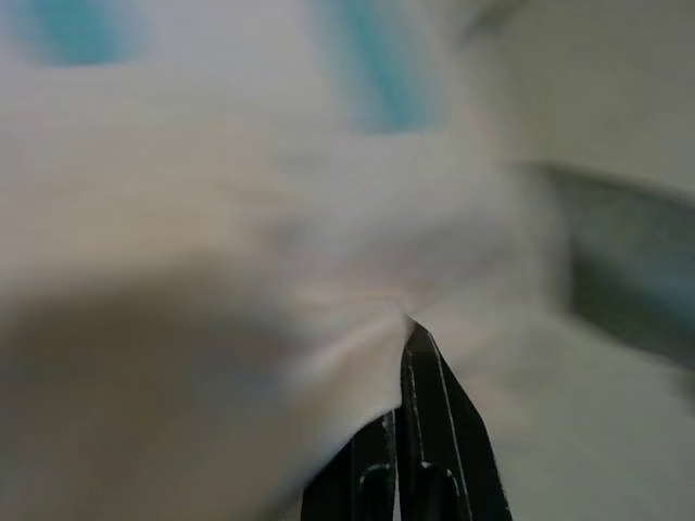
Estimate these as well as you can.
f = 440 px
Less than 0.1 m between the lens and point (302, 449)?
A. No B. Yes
B.
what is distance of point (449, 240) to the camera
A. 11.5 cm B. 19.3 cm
A.
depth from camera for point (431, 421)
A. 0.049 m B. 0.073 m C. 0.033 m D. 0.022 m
B.
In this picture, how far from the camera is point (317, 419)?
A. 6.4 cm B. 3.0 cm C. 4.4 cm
A.
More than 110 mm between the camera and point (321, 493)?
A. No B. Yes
A.
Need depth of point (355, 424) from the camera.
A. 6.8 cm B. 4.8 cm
A.
